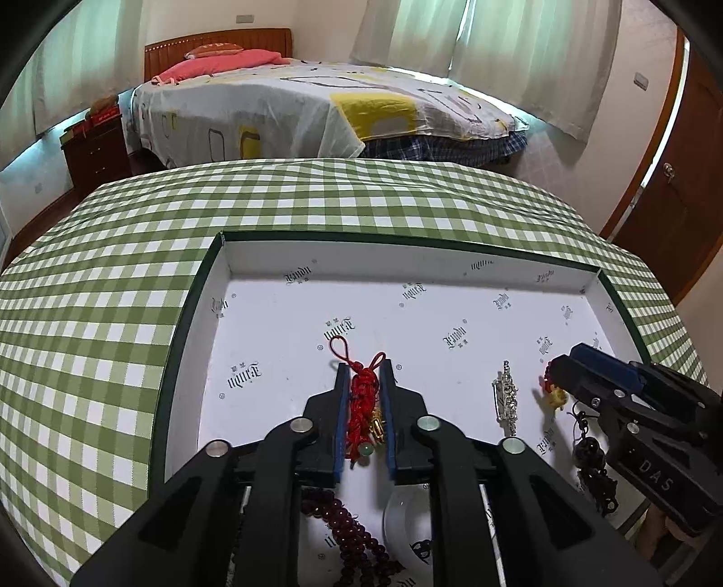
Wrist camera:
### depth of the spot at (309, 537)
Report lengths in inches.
Its depth is about 3.4 in.

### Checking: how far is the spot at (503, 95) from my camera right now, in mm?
Roughly 1070 mm from the viewpoint.

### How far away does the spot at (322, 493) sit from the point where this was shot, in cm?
9.3 cm or so.

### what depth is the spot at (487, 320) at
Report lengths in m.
Estimated at 0.181 m.

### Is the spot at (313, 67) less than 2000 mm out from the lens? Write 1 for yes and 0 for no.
1

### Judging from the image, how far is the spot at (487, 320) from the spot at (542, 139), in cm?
They're about 165.8 cm apart.

